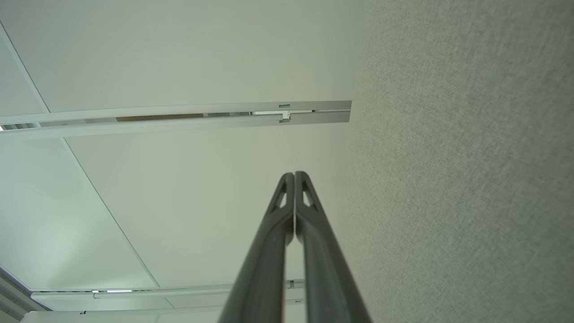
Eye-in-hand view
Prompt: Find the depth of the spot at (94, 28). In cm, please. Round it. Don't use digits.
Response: Fifty-eight centimetres.

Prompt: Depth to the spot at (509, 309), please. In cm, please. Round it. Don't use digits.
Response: Thirteen centimetres.

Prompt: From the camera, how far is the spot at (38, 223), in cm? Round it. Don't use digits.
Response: Ninety-one centimetres.

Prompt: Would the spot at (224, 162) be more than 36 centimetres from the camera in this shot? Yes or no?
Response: Yes.

